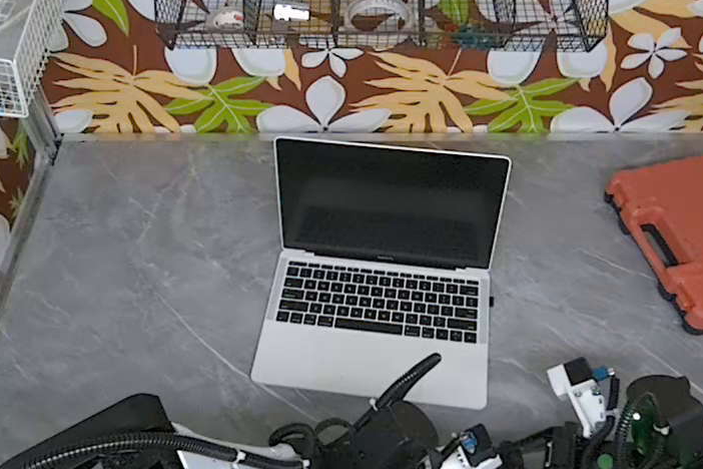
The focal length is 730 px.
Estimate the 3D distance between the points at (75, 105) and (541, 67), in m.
0.765
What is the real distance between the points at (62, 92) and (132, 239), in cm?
28.8
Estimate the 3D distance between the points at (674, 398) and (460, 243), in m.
0.449
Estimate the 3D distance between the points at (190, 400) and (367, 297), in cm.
27.1
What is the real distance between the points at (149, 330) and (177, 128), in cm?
39.8
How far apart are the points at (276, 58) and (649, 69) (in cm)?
58.7
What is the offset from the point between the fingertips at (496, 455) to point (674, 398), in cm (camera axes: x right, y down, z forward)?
14.0, -9.8, -13.5
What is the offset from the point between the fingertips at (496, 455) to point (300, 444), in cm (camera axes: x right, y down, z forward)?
-20.3, -6.3, -15.9
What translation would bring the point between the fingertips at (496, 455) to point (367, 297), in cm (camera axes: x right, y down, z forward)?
-14.2, -15.1, 21.3
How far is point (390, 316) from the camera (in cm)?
100.5
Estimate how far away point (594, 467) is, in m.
0.723
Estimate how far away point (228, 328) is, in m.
1.007
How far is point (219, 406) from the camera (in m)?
0.928
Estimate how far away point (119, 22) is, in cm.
108.8
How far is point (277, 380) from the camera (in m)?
0.954
